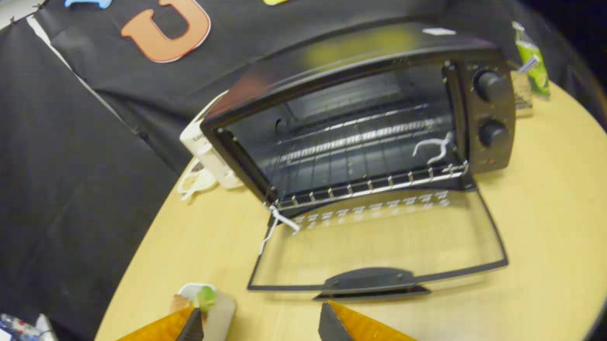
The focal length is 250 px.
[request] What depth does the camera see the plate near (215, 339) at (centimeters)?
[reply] 20.1 centimeters, roughly.
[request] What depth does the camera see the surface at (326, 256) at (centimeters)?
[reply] 27.7 centimeters, roughly.
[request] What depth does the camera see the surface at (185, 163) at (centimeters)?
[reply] 96.1 centimeters, roughly.
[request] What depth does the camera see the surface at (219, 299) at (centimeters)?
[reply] 23.7 centimeters, roughly.
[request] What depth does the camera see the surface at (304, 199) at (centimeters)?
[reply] 31.7 centimeters, roughly.
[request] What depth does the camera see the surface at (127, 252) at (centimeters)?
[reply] 78.7 centimeters, roughly.
